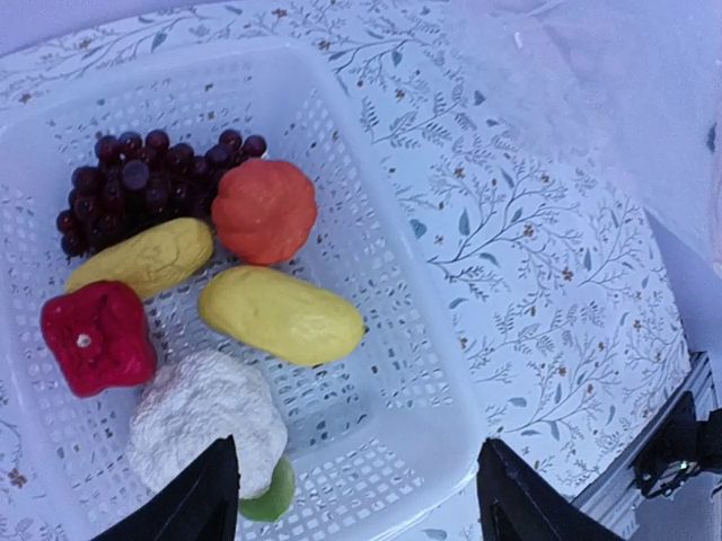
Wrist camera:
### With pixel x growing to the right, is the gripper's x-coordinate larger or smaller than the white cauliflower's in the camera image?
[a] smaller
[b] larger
[b] larger

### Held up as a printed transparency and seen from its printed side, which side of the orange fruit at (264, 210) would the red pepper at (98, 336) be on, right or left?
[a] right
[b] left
[b] left

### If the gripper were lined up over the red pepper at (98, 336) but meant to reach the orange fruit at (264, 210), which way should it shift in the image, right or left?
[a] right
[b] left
[a] right

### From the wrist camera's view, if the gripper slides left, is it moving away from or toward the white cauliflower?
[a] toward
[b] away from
[a] toward

